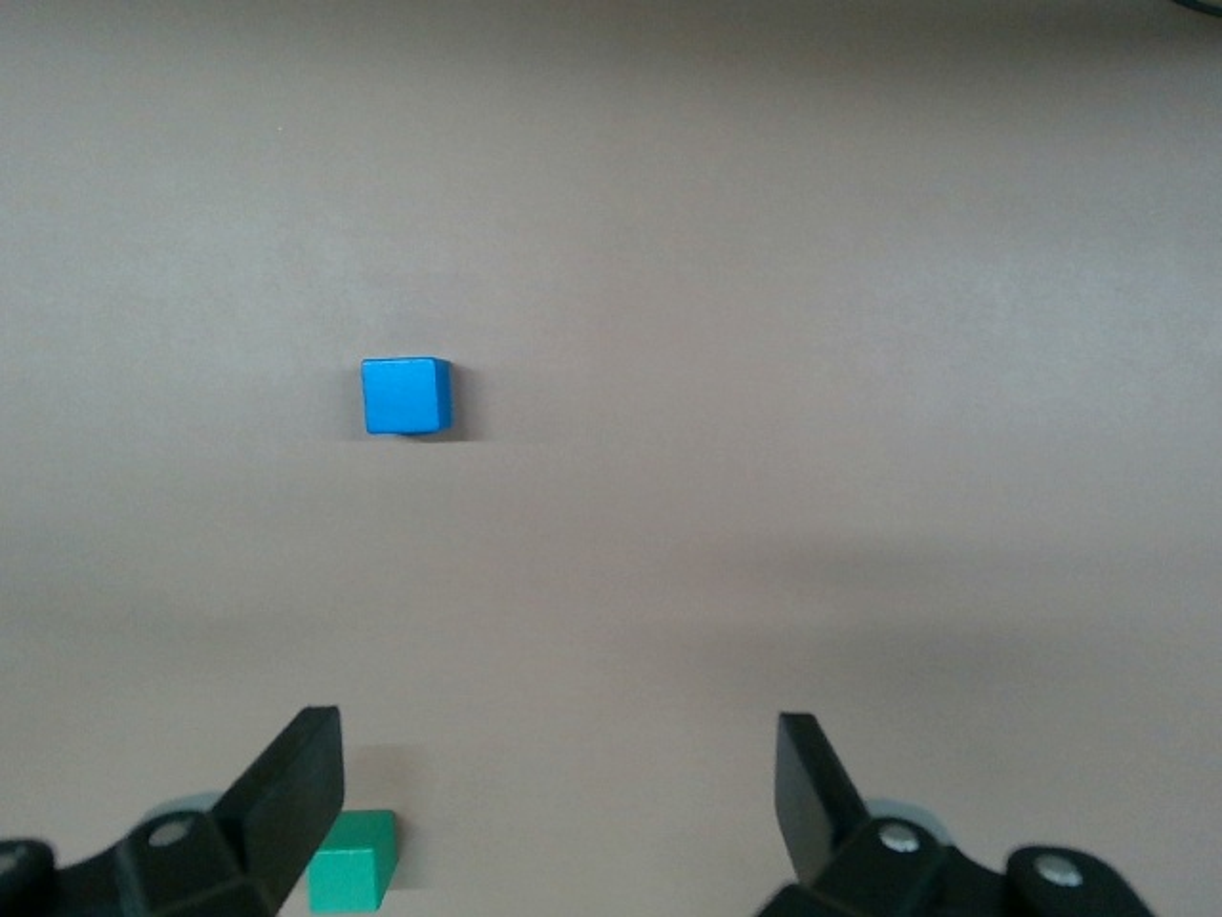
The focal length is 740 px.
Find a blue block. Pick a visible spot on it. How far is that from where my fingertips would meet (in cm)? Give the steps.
Where the fingertips would meet: at (567, 730), depth: about 16.4 cm
Blue block: at (405, 386), depth: about 48.7 cm
Forward = object depth - fingertip depth = 48.7 - 16.4 = 32.3 cm
Right of the fingertips: about -12.8 cm
Down from the fingertips: about -10.9 cm
Distance = sqrt(forward^2 + right^2 + down^2) = sqrt(32.3^2 + (-12.8)^2 + (-10.9)^2) = 36.4 cm
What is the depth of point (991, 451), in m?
0.556
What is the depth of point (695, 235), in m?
0.531
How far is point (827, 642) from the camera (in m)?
0.568
